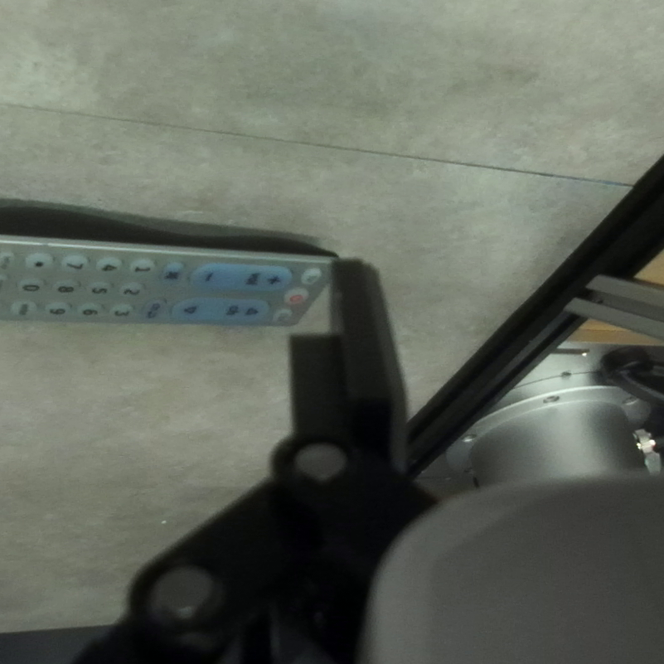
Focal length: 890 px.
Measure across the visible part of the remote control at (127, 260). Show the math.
Real span ≈ 3.9 cm
Edge pixels: (126, 323), (129, 221)
Apparent span = √((129 - 126)² + (323 - 221)²) = 102 px
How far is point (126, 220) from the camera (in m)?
0.33
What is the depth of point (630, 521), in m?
0.08
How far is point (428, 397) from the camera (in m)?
0.51
